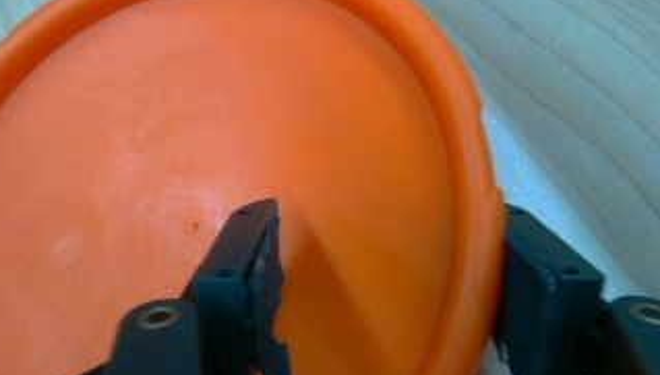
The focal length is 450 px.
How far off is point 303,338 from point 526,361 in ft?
0.138

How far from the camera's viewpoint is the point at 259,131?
0.362 ft

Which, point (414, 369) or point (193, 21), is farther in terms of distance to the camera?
point (193, 21)

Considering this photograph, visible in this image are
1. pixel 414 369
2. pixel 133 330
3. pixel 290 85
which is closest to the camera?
pixel 133 330

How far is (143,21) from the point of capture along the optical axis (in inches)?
5.30

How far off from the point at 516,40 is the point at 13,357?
0.152 meters

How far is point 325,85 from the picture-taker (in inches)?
4.33

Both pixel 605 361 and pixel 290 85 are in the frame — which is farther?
pixel 290 85

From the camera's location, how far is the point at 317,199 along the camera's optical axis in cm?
10.0

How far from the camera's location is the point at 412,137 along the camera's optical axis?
3.85 inches

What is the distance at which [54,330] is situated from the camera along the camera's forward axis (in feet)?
0.326

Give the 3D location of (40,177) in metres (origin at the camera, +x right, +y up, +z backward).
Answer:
(-0.075, 0.003, -0.118)

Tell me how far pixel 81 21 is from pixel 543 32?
0.136 metres

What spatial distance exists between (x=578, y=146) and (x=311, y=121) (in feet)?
0.230

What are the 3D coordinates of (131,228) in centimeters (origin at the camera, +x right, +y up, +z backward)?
(-4.6, -1.0, -10.6)

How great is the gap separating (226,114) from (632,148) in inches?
4.10

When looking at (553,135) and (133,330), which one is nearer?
(133,330)

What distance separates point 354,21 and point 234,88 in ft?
0.114

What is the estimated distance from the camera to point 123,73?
128 millimetres

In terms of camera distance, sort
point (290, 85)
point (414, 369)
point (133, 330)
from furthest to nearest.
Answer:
point (290, 85)
point (414, 369)
point (133, 330)

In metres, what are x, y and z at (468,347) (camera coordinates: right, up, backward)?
(0.024, -0.028, -0.077)

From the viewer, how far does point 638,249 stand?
10.4cm

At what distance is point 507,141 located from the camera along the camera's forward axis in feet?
0.392
